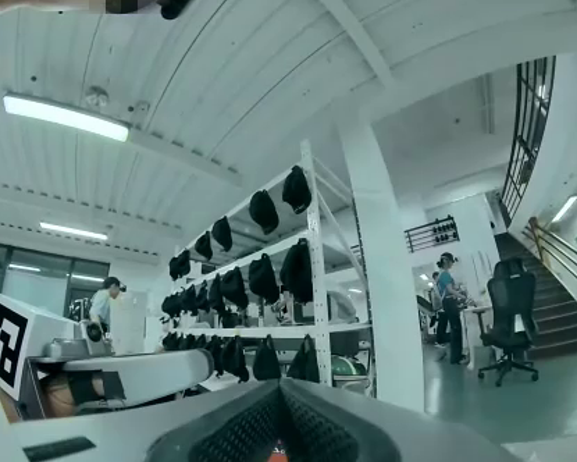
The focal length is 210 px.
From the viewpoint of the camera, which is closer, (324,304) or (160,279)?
(324,304)

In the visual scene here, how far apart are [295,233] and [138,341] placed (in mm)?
4715

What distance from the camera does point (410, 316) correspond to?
1.012 meters

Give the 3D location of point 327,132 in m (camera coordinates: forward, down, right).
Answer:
(2.148, -1.022, 0.399)

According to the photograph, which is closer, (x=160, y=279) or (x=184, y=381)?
(x=184, y=381)

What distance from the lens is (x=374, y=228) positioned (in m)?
1.256

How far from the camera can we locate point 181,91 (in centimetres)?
161.7

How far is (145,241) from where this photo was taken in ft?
13.557

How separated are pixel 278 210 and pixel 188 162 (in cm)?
139.4

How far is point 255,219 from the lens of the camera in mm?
1187

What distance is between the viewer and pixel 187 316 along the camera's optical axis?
1.760 m

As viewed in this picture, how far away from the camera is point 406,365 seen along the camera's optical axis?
2.972ft

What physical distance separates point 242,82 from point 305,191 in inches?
52.29

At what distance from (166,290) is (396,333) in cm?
518.5

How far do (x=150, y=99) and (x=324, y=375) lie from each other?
7.944 ft

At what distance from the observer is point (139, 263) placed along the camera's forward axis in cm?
451.9

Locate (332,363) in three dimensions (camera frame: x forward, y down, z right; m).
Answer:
(0.870, 0.632, 0.225)

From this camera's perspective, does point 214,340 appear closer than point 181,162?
Yes

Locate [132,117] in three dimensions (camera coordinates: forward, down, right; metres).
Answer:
(1.721, -1.185, -1.480)

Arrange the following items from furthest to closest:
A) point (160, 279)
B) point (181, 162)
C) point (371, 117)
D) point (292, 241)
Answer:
point (160, 279)
point (181, 162)
point (371, 117)
point (292, 241)

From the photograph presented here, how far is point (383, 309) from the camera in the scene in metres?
1.060

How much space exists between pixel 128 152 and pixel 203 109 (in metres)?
1.120

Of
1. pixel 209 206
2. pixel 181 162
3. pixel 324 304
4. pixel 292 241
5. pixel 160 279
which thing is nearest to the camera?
pixel 324 304
